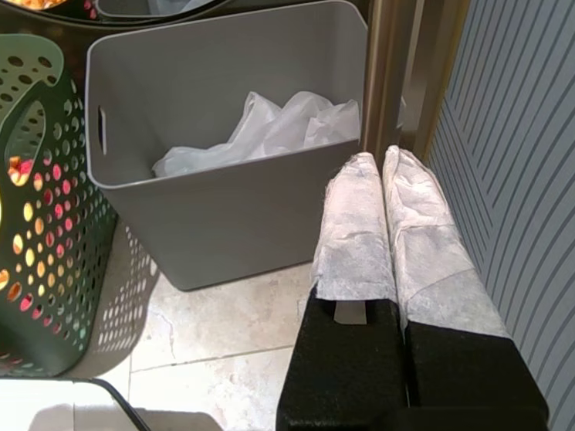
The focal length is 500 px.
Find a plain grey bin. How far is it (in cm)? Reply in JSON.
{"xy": [225, 221], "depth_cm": 62.2}
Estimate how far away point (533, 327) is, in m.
0.295
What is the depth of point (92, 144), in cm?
56.6
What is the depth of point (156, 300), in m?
0.755
